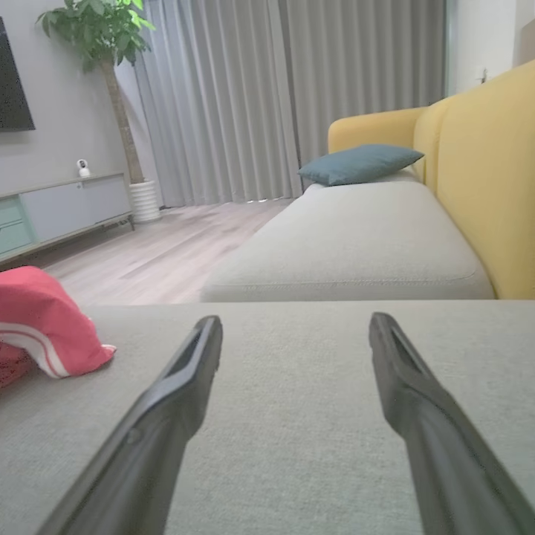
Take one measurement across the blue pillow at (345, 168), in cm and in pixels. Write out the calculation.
True size: about 51.0 cm
Edge pixels: (308, 178), (414, 150)
Size in the image = sqrt((414 - 308)^2 + (178 - 150)^2) = 110 px
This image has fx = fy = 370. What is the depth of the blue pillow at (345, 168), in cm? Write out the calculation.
Distance = focal length * true size / size in the image = 370 * 51.0 / 110 = 171.5 cm
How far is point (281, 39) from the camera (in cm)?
329.9
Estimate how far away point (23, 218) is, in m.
2.198
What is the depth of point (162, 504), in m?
0.067
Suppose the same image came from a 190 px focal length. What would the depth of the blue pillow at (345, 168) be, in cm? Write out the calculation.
Distance = focal length * true size / size in the image = 190 * 51.0 / 110 = 88.1 cm
